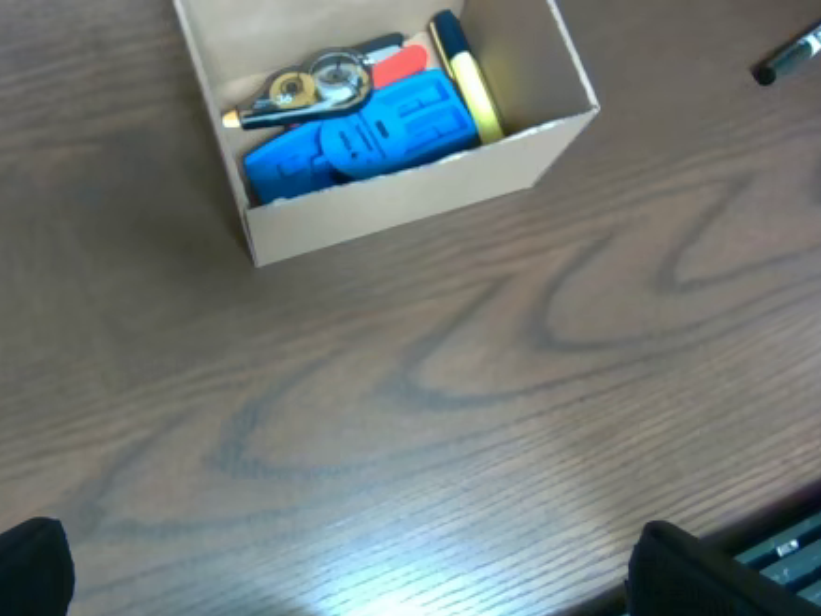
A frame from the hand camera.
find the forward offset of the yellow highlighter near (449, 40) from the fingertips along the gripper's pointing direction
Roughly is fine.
15 inches along the approach axis.

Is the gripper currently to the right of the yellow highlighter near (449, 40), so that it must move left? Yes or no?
no

